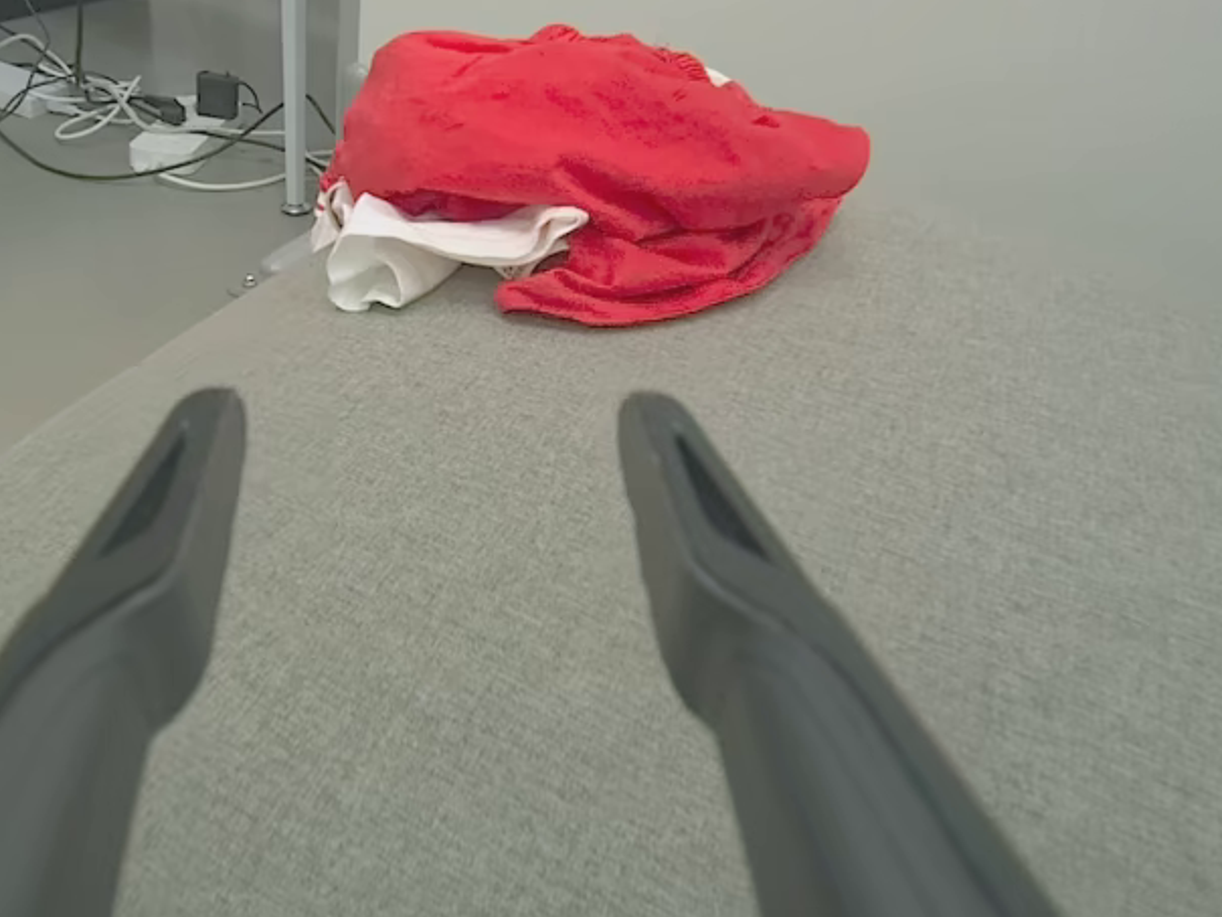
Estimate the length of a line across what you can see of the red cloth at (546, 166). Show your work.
Real size ~ 19.9 cm
Edges: (352, 104), (808, 250)
Size in pixels = sqrt((808 - 352)**2 + (250 - 104)**2) = 479 px
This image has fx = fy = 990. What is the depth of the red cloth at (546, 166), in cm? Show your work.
Depth = focal length * real size / size in pixels = 990 * 19.9 / 479 = 41.1 cm
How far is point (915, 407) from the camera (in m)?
0.320
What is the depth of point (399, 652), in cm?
23.8
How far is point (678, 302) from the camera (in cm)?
36.5
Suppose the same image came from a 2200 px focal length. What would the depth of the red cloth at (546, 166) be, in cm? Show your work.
Depth = focal length * real size / size in pixels = 2200 * 19.9 / 479 = 91.4 cm
